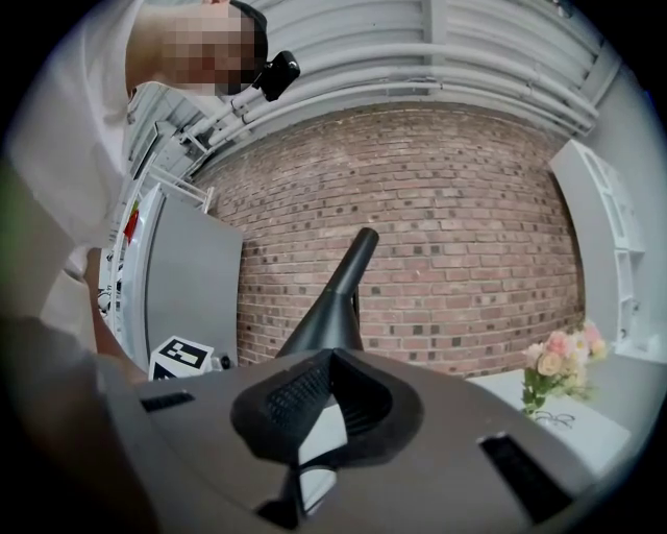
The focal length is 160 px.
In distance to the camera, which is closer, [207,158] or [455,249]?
[455,249]

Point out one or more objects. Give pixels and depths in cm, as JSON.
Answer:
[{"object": "lamp", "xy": [331, 307], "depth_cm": 20.5}]

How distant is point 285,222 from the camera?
887 millimetres

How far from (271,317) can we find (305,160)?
3.341ft

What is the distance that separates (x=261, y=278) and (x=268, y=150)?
106.9 cm

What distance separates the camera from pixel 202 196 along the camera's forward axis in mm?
1100

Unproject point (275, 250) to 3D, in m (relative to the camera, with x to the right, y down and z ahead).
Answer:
(-0.338, -0.092, 0.874)

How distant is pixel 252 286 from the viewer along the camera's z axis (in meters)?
0.889

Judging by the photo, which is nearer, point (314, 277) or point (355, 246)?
point (355, 246)

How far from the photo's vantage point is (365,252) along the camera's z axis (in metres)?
0.266

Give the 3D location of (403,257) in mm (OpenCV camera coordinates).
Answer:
(311, -44, 671)

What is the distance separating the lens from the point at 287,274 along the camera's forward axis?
2.715 feet

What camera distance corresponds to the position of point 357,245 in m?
0.275

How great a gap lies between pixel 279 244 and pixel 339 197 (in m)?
0.424

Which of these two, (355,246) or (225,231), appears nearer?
(355,246)

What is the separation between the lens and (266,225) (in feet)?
3.051

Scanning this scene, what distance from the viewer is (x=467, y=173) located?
24.61 inches

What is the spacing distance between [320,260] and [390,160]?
2.255ft
